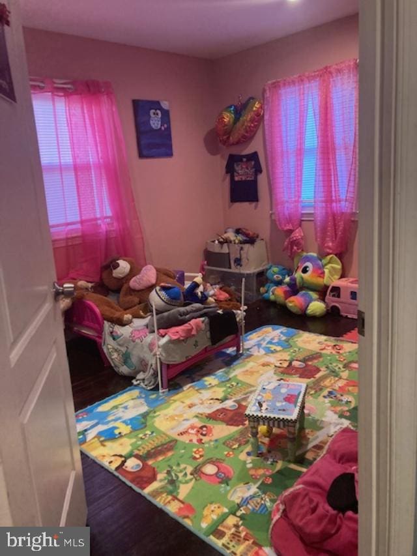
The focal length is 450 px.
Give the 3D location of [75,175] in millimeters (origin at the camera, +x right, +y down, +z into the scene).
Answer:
(-1093, -848, 3684)

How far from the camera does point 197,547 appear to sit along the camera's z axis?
1628mm

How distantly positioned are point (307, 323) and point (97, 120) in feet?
8.17

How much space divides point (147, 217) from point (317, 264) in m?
1.70

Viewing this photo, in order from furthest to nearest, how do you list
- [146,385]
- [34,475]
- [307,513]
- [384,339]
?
[146,385] > [307,513] > [34,475] > [384,339]

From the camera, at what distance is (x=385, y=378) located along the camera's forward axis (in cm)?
95

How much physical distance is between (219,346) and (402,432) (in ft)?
7.24

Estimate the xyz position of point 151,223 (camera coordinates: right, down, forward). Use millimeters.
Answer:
(-564, -535, 4426)

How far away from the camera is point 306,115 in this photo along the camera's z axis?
413 centimetres

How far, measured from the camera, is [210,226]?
16.5 ft

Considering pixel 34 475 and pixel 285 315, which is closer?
pixel 34 475

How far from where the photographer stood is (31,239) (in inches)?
51.4

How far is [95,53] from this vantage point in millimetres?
3797

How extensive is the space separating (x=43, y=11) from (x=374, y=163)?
3135 millimetres

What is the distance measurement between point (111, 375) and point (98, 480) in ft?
3.71

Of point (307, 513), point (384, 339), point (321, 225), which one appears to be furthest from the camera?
point (321, 225)

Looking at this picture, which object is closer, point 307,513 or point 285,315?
point 307,513

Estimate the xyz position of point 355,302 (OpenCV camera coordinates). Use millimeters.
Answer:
(1268, 208, 3857)

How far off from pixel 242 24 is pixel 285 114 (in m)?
0.90

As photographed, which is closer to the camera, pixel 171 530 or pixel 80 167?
pixel 171 530

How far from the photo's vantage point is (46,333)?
1.39m

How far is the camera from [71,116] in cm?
362

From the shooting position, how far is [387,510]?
1.00 meters
